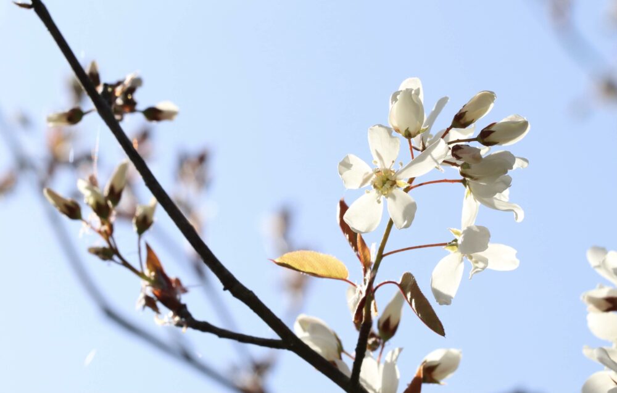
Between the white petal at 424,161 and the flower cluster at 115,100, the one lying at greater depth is the flower cluster.
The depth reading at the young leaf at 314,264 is 201 millimeters.
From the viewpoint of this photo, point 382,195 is 202 millimeters away.
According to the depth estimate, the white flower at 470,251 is 197 millimeters from the camera.
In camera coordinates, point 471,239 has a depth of 196 millimeters.
